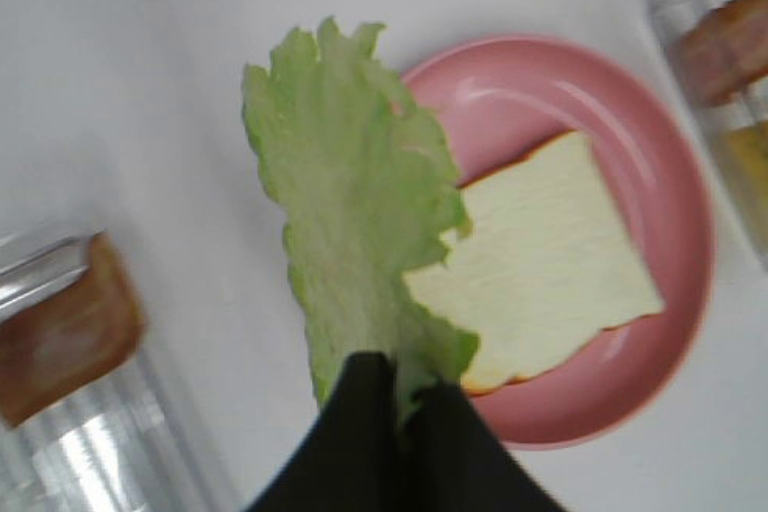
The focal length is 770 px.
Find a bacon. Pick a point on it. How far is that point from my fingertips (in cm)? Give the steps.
Where the fingertips would meet: at (389, 407), depth ≈ 12.1 cm
Bacon: at (748, 36), depth ≈ 39.9 cm
Forward = object depth − fingertip depth = 39.9 − 12.1 = 27.8 cm
Right of the fingertips ≈ 18.4 cm
Down from the fingertips ≈ -11.8 cm
Distance = √(forward² + right² + down²) = √(27.8² + 18.4² + (-11.8)²) = 35.4 cm
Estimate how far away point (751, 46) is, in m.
0.399
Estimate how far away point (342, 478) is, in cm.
8.2
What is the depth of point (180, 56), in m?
0.384
